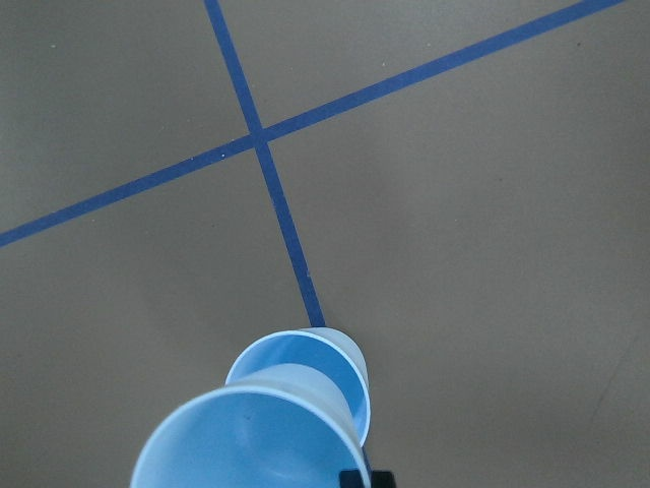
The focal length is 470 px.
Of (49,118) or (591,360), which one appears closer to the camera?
(591,360)

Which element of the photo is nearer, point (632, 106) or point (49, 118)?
point (632, 106)

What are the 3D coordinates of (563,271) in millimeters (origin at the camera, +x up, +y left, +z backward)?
(-19, -149, -294)

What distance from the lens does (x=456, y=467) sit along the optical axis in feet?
0.994

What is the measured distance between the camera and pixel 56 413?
13.96 inches

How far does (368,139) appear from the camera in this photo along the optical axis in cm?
31.8

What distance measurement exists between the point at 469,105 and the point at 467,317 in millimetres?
138

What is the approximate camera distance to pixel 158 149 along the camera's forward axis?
0.344 metres

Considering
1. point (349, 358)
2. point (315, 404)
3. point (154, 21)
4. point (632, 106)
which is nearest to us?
point (315, 404)

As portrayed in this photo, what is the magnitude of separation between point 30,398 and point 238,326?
0.583 feet

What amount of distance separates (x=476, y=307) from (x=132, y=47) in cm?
31.0

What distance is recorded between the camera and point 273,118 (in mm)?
330

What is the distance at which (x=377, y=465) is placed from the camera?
1.024 ft

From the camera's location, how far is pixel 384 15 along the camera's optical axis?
1.041ft

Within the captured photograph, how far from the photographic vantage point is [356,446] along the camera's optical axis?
176 millimetres

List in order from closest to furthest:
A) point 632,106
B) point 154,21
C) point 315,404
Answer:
point 315,404
point 632,106
point 154,21

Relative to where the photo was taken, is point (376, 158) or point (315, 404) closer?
point (315, 404)

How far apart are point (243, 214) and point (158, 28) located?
0.154 m

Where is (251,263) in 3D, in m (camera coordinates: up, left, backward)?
(-0.015, 0.052, -0.330)

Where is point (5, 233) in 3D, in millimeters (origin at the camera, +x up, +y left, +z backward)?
(7, 251, -367)

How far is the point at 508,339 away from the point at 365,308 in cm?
9.3

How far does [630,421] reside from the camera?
285 mm

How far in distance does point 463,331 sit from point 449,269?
0.041 m
